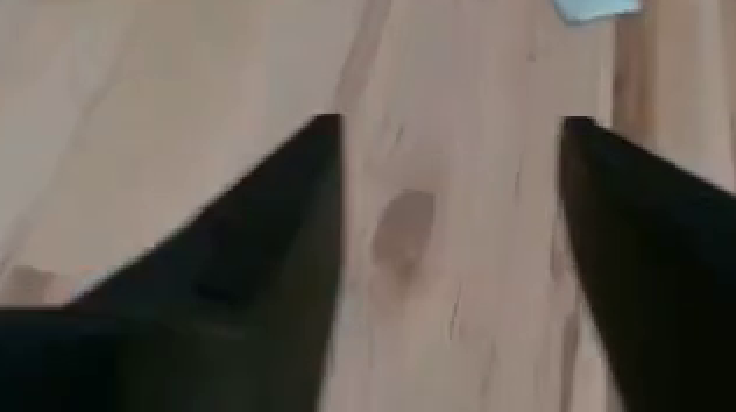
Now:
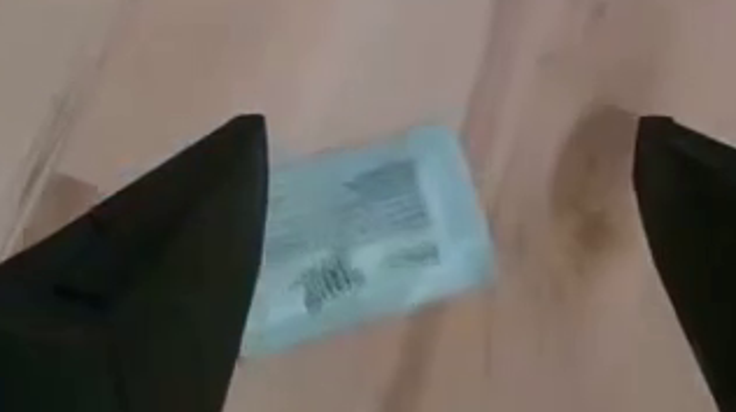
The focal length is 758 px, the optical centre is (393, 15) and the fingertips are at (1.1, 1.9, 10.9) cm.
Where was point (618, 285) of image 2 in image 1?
[422, 308]
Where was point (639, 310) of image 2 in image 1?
[441, 326]
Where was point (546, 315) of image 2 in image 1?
[374, 330]
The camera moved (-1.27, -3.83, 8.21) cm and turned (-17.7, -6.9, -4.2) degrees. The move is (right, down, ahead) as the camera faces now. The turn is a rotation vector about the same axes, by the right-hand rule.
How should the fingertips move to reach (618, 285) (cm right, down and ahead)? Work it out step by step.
In image 1: (422, 308)
Lens distortion: small
Without the rotation = (422, 308) rotated by (17.7, 6.9, 4.2) degrees = (498, 67)
Parallax in y = 67 - 285 = -218 px
Pixels from centre = 67 - 15 = 52 px
Depth = (focal length · move down - pixels from centre · move ahead) / parallax = (758 · (-3.83) - 52 · 8.21) / (-218) = (-2903.14 - 426.92) / (-218) = -3330.06 / (-218) = 15.3 cm
Right of the camera = (x - centre x) · depth / focal length = (618 - 393) · 15.3 / 758 = 4.5 cm
Down from the camera = (y - centre y) · depth / focal length = (285 - 15) · 15.3 / 758 = 5.4 cm
Offset = (right, down, depth) - fingertips = (4.5, 5.4, 15.3) - (1.1, 1.9, 10.9) = (3.4, 3.5, 4.4) cm
Is that point where the fingertips would close? no
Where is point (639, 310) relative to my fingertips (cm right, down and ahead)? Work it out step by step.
In image 1: (441, 326)
Lens distortion: small
Without the rotation = (441, 326) rotated by (17.7, 6.9, 4.2) degrees = (514, 84)
Parallax in y = 84 - 310 = -226 px
Pixels from centre = 84 - 15 = 69 px
Depth = (focal length · move down - pixels from centre · move ahead) / parallax = (758 · (-3.83) - 69 · 8.21) / (-226) = (-2903.14 - 566.49) / (-226) = -3469.63 / (-226) = 15.4 cm
Right of the camera = (x - centre x) · depth / focal length = (639 - 393) · 15.4 / 758 = 5.0 cm
Down from the camera = (y - centre y) · depth / focal length = (310 - 15) · 15.4 / 758 = 6.0 cm
Offset = (right, down, depth) - fingertips = (5.0, 6.0, 15.4) - (1.1, 1.9, 10.9) = (3.9, 4.1, 4.5) cm
Is that point where the fingertips would close? no
